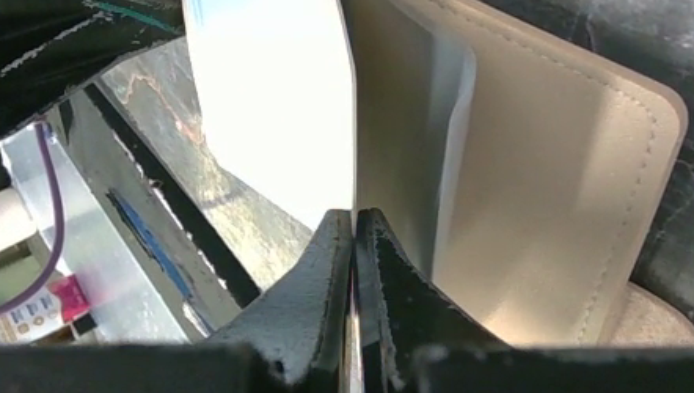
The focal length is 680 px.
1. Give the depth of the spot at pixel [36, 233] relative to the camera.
1028 millimeters
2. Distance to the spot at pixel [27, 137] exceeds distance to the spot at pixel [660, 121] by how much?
599 millimeters
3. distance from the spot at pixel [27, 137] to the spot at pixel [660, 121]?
709 millimeters
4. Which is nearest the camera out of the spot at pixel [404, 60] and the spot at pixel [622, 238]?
the spot at pixel [622, 238]
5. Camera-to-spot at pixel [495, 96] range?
126 millimeters
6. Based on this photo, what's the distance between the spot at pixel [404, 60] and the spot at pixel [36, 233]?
1010 millimeters
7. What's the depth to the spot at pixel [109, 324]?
745 millimeters
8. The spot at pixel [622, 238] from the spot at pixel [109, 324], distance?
708 millimeters
